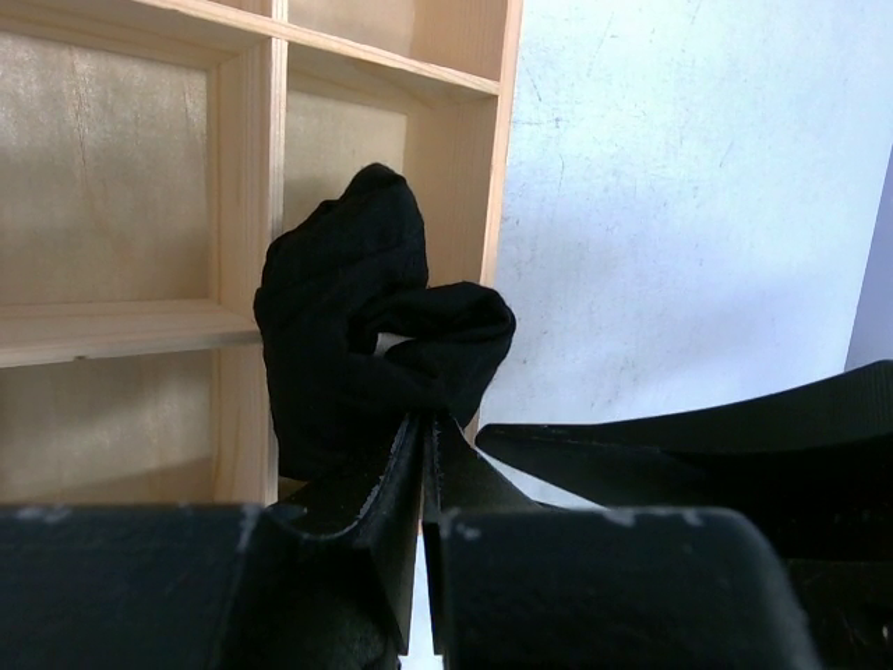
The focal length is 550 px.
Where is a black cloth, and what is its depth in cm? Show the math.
Pixel: (345, 275)
Endpoints: (273, 242), (410, 409)
Apparent size = √((410 − 273)² + (409 − 242)²) = 216 px
Real size ≈ 5.4 cm
Depth = focal length × real size / apparent size = 550 × 5.4 / 216 = 13.8 cm
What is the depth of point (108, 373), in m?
0.17
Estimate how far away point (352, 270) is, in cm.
13.2
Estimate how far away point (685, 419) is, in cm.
16.0
